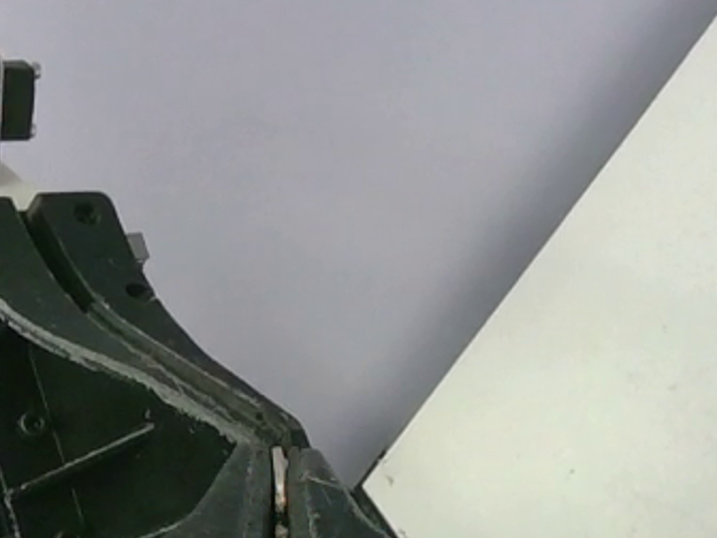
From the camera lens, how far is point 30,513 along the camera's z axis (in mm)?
192

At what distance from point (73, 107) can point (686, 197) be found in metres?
0.503

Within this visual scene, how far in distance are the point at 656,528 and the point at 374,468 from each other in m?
0.326

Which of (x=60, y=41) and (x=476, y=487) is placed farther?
(x=476, y=487)

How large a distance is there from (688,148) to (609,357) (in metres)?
0.202

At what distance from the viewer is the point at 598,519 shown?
607 millimetres

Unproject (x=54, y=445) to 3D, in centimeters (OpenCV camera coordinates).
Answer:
(-7.6, 4.4, 20.2)

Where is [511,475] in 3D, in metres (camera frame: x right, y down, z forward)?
(0.126, 0.171, 0.695)

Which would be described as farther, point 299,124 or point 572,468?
point 299,124

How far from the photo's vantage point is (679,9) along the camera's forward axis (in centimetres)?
85.4

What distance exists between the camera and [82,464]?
188 millimetres

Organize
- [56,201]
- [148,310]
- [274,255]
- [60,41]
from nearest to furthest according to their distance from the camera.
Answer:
1. [148,310]
2. [56,201]
3. [60,41]
4. [274,255]

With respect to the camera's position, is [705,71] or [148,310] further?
[705,71]

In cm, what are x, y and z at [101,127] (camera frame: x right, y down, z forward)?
(-20.8, -11.4, 67.9)

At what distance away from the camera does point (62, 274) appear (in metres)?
0.217

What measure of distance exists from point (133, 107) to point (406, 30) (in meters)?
0.245

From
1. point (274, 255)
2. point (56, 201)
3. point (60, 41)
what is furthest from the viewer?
point (274, 255)

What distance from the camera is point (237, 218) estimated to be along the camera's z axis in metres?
0.748

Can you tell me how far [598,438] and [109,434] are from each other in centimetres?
52.7

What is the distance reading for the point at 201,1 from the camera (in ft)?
2.236

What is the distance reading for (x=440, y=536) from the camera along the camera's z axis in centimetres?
71.7

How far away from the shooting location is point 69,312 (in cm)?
19.8

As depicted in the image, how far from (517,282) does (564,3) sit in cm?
26.6
